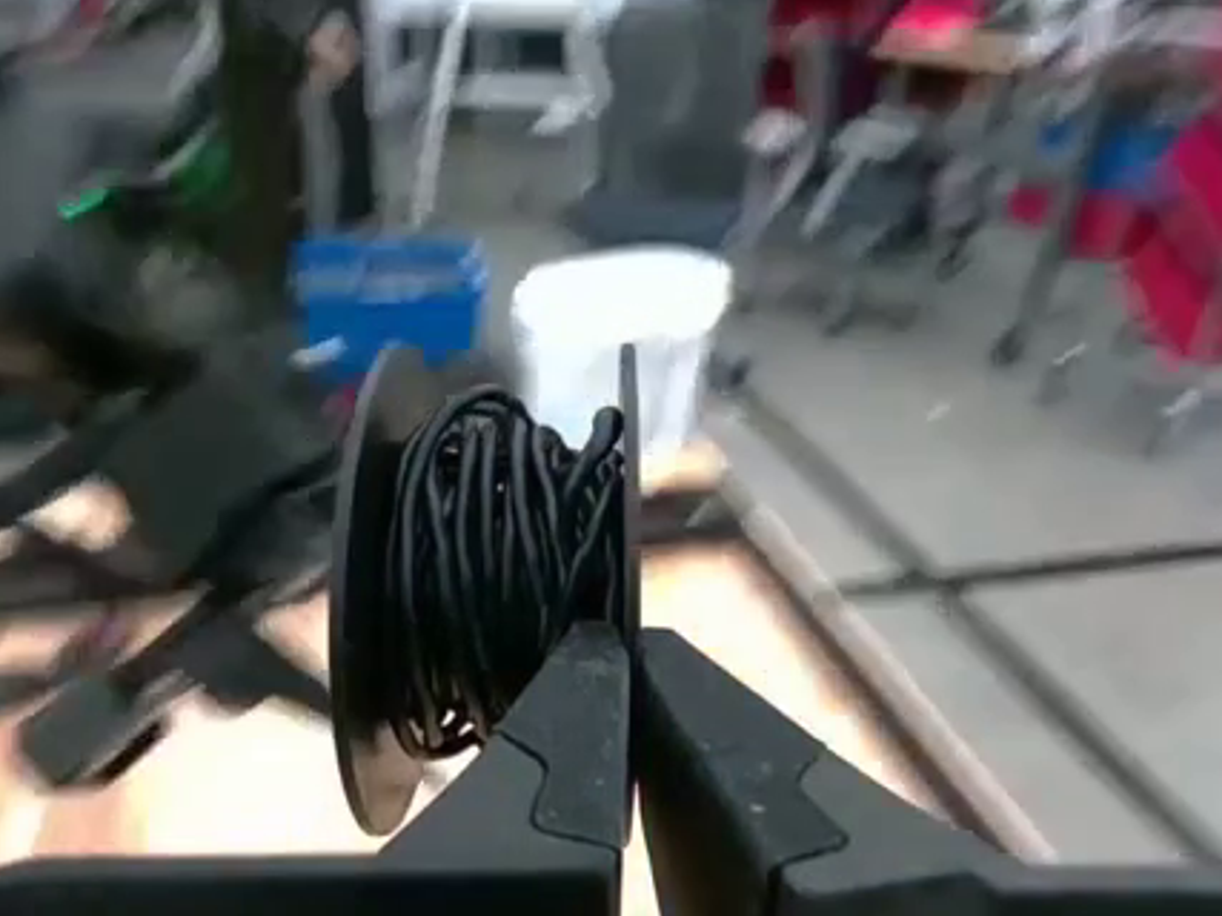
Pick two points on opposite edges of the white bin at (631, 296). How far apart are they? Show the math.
True size: about 41.2 cm
Edges: (513, 329), (705, 358)
Size in pixels = sqrt((705 - 513)^2 + (358 - 329)^2) = 194 px
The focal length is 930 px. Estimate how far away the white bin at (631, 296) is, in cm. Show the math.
Distance = focal length * true size / size in pixels = 930 * 41.2 / 194 = 197.5 cm
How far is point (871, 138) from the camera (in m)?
3.419
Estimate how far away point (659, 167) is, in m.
3.025
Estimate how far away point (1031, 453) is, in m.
2.749
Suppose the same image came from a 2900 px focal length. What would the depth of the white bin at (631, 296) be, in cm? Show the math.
Distance = focal length * true size / size in pixels = 2900 * 41.2 / 194 = 615.9 cm
